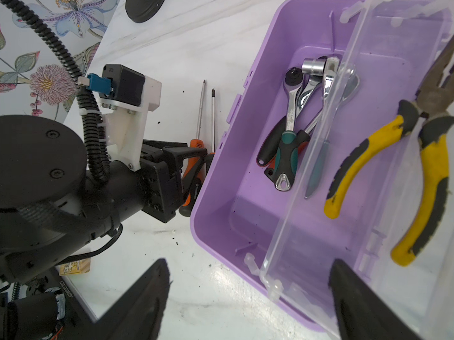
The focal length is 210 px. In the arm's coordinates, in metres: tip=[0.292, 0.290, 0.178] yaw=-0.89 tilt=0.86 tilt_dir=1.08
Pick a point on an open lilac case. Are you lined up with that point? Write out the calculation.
Open lilac case: at (214, 202)
Going straight down, the gripper lands at: (305, 242)
Gap right in the image: about -0.090 m
Gap up in the image: about 0.041 m
Image right, in the arm's axes = (cos(yaw), sin(yaw)) = (cos(-0.89), sin(-0.89)) = (0.629, -0.777)
Image up, in the arm's axes = (-sin(yaw), cos(yaw)) = (0.777, 0.629)
Move = gap right * image right + gap up * image up = -0.090 * (0.629, -0.777) + 0.041 * (0.777, 0.629) = (-0.025, 0.096) m
Target = tip + move = (0.292, 0.290) + (-0.025, 0.096) = (0.267, 0.386) m
Length of the move = sqrt((-0.025)^2 + 0.096^2) = 0.099 m
Lined up (within 0.02 m)? 0.099 >= 0.02, so no
